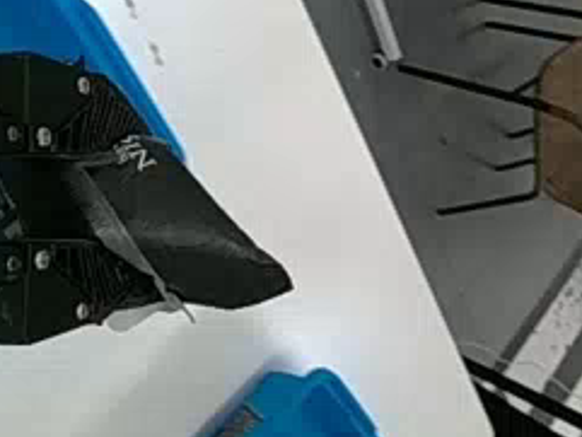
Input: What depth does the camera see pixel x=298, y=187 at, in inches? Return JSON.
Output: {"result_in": 19.2}
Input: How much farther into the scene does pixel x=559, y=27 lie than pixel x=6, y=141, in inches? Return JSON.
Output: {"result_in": 75.6}
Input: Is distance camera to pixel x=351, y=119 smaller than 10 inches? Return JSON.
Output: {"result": false}
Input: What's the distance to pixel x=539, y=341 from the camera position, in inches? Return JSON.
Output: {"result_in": 99.1}
